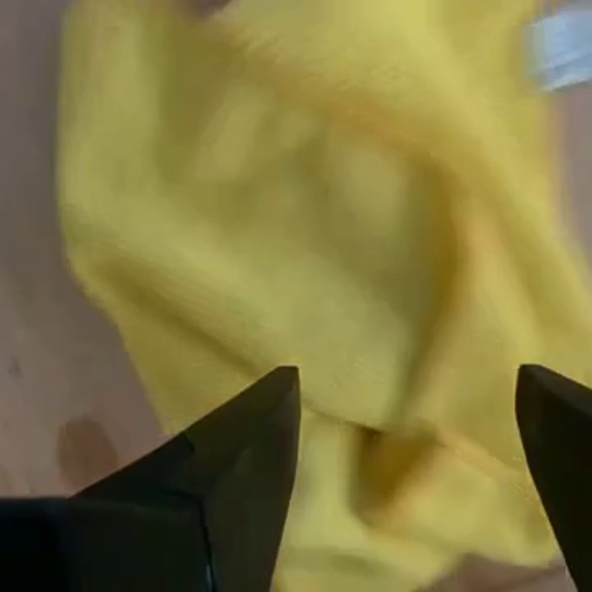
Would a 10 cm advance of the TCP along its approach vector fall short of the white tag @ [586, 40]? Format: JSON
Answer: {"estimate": false}
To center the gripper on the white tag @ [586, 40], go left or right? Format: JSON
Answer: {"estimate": "right"}
